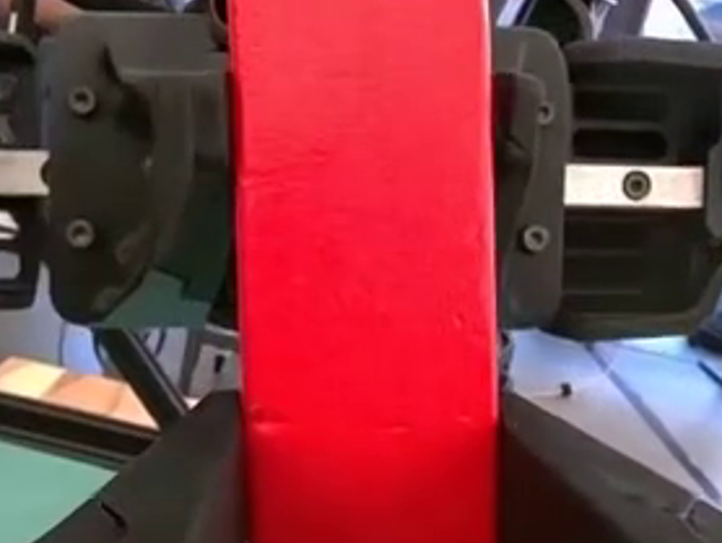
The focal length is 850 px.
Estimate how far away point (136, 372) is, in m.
0.551
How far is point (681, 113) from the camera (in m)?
0.189
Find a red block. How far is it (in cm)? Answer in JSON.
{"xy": [357, 27], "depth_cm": 9.2}
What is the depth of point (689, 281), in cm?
18.6
